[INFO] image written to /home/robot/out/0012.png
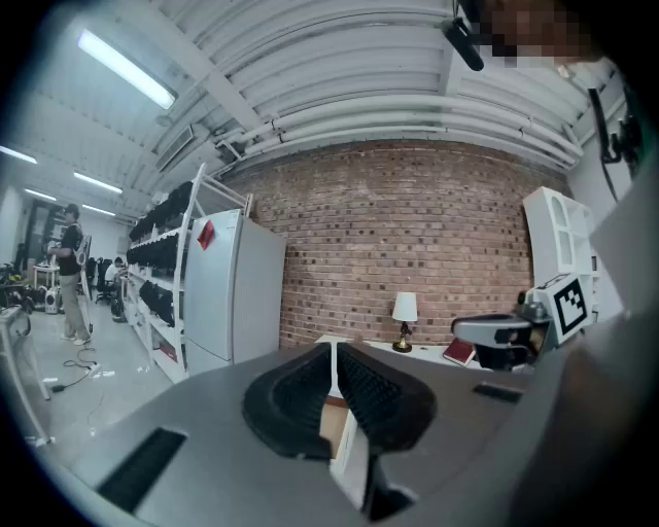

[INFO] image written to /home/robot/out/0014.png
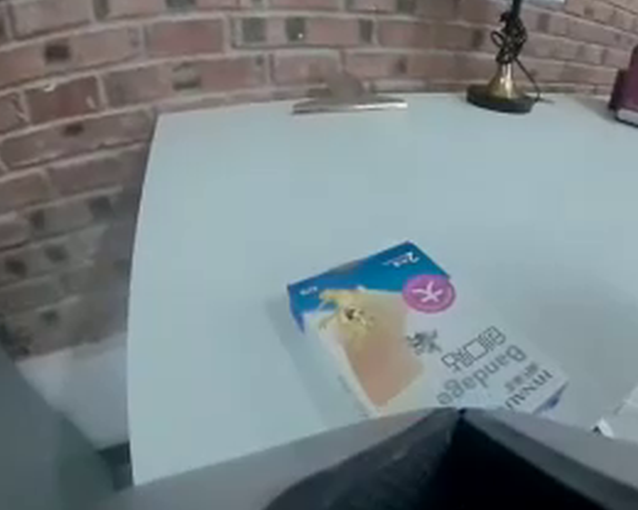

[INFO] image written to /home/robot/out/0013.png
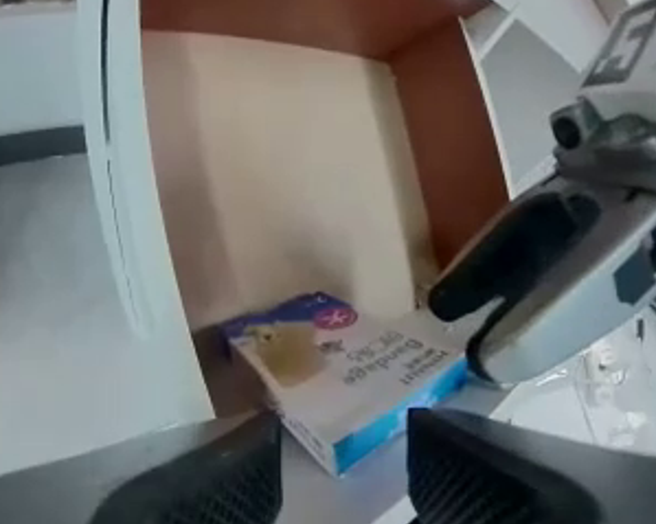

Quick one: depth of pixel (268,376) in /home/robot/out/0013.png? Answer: 0.163 m
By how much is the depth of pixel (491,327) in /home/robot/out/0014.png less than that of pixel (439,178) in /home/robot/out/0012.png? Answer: 0.872 m
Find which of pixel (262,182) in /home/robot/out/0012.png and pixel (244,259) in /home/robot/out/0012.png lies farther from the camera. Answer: pixel (262,182) in /home/robot/out/0012.png
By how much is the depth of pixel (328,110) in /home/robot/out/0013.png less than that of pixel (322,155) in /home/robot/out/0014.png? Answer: 0.135 m
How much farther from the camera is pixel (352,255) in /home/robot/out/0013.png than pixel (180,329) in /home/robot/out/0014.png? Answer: 0.059 m
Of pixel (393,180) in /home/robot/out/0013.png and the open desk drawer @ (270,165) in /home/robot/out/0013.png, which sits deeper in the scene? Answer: pixel (393,180) in /home/robot/out/0013.png
